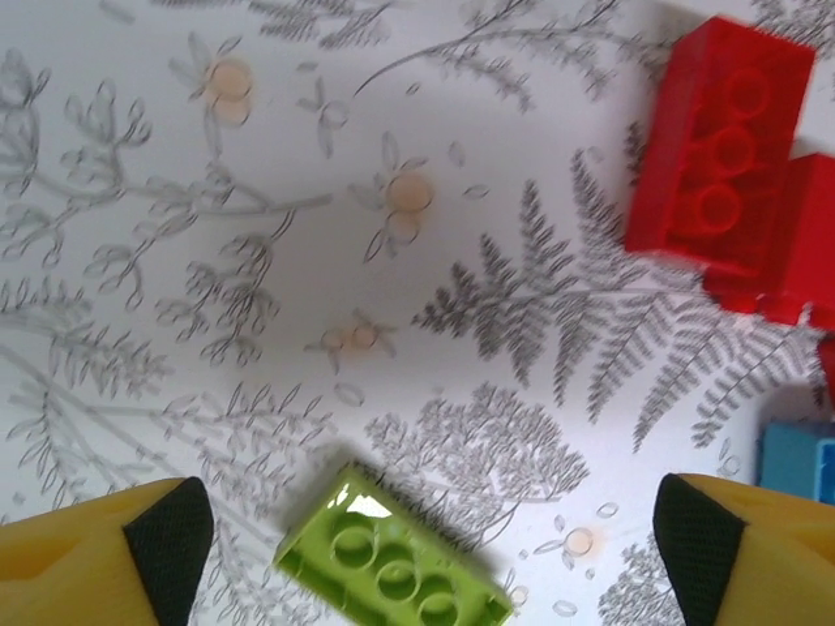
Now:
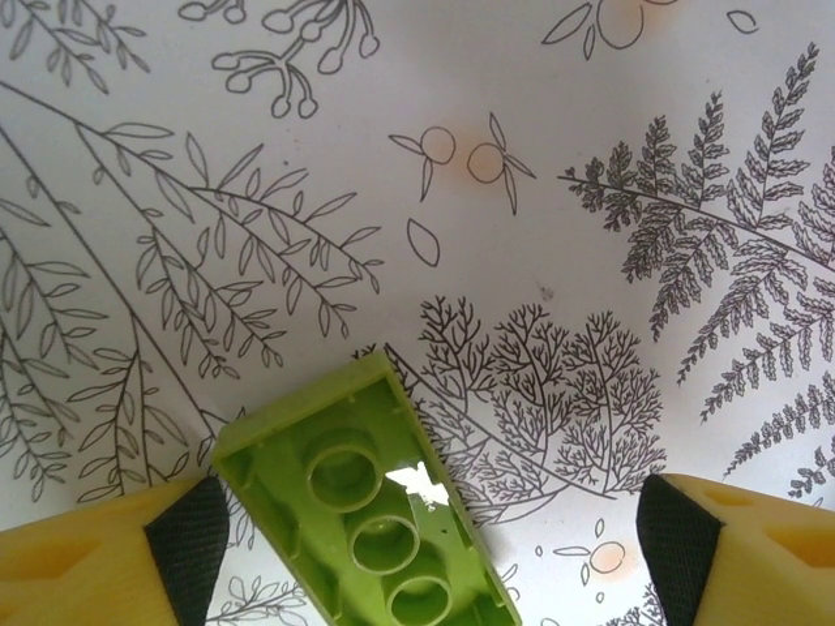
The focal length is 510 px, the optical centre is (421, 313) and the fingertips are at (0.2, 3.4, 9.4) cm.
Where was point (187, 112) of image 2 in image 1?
[197, 384]
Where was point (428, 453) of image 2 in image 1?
[402, 515]
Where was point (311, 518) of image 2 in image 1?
[351, 581]
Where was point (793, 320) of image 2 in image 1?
[620, 332]
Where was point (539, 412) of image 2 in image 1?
[473, 461]
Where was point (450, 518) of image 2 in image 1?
[440, 553]
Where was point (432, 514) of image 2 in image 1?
[425, 553]
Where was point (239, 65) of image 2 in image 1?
[214, 351]
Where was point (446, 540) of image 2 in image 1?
[444, 568]
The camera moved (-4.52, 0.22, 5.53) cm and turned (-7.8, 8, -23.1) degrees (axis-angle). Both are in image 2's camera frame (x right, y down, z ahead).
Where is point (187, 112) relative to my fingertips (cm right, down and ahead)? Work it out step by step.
Match in image 1: (197, 384)
Lens distortion: small
With the camera's turn undone = (197, 384) rotated by (7.8, -8, 23.1) degrees = (110, 203)
Disparity in y = 203 - 112 = 91 px
Pixels from centre = 203 - 313 = -110 px
Depth = (focal length · move down - pixels from centre · move ahead) / disparity = (510 · 0.22 - (-110) · 5.53) / 91 = (112.2 - (-608.3)) / 91 = 720.5 / 91 = 7.9 cm
Right of the camera = (x - centre x) · depth / focal length = (187 - 421) · 7.9 / 510 = -3.6 cm
Down from the camera = (y - centre y) · depth / focal length = (112 - 313) · 7.9 / 510 = -3.1 cm
Offset = (right, down, depth) - fingertips = (-3.6, -3.1, 7.9) - (0.2, 3.4, 9.4) = (-3.8, -6.5, -1.5) cm
Between the fingers? no
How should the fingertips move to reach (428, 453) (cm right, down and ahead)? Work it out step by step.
Match in image 1: (402, 515)
Lens distortion: small
With the camera's turn undone = (402, 515) rotated by (7.8, -8, 23.1) degrees = (270, 407)
Disparity in x = 270 - 428 = -158 px
Pixels from centre = 270 - 421 = -151 px
Depth = (focal length · move right - pixels from centre · move ahead) / disparity = (510 · (-4.52) - (-151) · 5.53) / (-158) = (-2305.2 - (-835.03)) / (-158) = -1470.17 / (-158) = 9.3 cm
Right of the camera = (x - centre x) · depth / focal length = (428 - 421) · 9.3 / 510 = 0.1 cm
Down from the camera = (y - centre y) · depth / focal length = (453 - 313) · 9.3 / 510 = 2.6 cm
Offset = (right, down, depth) - fingertips = (0.1, 2.6, 9.3) - (0.2, 3.4, 9.4) = (-0.1, -0.8, -0.1) cm
Between the fingers? yes
